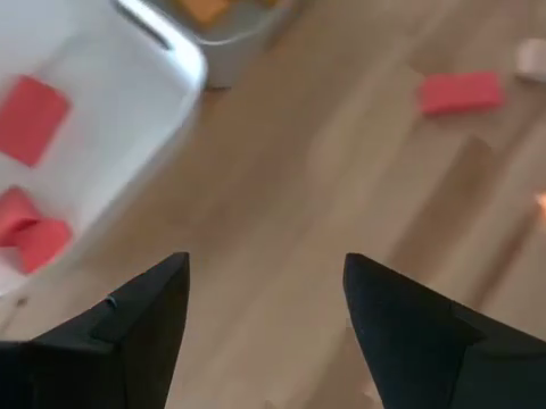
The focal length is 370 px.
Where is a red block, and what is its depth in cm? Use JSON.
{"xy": [30, 114], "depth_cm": 28.0}
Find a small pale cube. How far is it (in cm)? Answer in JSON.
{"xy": [540, 52], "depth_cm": 31.2}
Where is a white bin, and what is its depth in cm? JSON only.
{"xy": [112, 52], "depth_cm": 30.7}
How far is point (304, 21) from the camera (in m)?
0.321
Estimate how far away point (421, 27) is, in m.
0.324
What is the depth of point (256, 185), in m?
0.298
